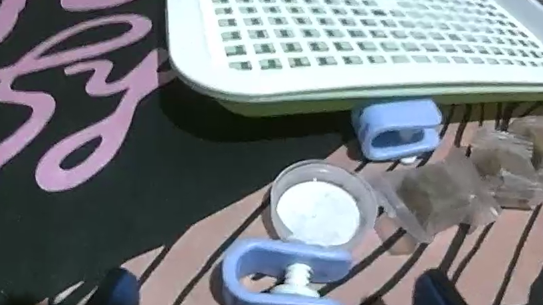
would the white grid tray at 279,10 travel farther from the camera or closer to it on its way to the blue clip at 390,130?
Closer
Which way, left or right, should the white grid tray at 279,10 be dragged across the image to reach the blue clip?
Right
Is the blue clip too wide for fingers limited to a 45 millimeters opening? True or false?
False
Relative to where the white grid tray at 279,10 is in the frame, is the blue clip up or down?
Down
